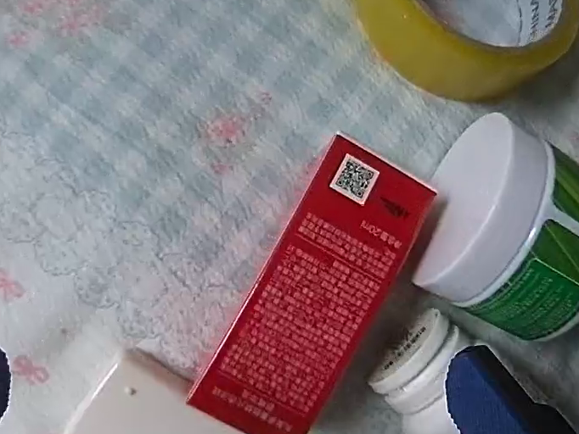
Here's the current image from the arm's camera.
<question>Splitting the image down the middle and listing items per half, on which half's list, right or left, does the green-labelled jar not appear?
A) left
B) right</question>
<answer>A</answer>
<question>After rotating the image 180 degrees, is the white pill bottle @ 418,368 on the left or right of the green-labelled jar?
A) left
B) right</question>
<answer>B</answer>
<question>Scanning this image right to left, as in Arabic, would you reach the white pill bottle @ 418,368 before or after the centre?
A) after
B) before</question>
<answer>B</answer>
